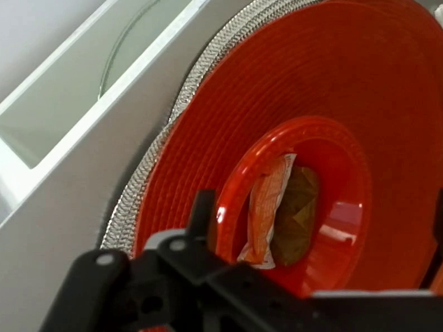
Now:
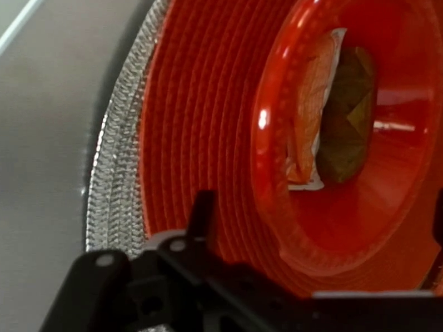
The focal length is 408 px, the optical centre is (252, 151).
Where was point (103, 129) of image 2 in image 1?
[112, 218]
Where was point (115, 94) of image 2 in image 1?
[123, 195]
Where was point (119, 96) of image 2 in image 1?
[126, 196]
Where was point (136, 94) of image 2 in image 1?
[138, 195]
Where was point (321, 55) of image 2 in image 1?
[274, 173]
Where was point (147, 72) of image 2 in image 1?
[147, 181]
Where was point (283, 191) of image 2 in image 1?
hidden
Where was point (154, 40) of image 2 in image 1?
[154, 160]
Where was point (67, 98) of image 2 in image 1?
[91, 196]
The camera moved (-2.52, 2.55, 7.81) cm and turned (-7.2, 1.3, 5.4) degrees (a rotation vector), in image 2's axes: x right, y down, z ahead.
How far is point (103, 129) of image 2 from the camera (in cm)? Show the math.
Match in image 1: (112, 218)
Lens distortion: small
Without the rotation = (112, 218) rotated by (7.2, -1.3, -5.4) degrees = (108, 180)
Disparity in y = 180 - 129 = 51 px
Pixels from centre = 180 - 151 = 29 px
Depth = (focal length × move down - pixels from centre × move ahead) / disparity = (408 × 2.55 - 29 × 7.81) / 51 = (1040.4 - 226.49) / 51 = 813.91 / 51 = 16.0 cm
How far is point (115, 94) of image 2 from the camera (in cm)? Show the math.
Match in image 1: (123, 195)
Lens distortion: small
Without the rotation = (123, 195) rotated by (7.2, -1.3, -5.4) degrees = (116, 156)
Disparity in y = 156 - 94 = 62 px
Pixels from centre = 156 - 151 = 5 px
Depth = (focal length × move down - pixels from centre × move ahead) / disparity = (408 × 2.55 - 5 × 7.81) / 62 = (1040.4 - 39.05) / 62 = 1001.35 / 62 = 16.2 cm
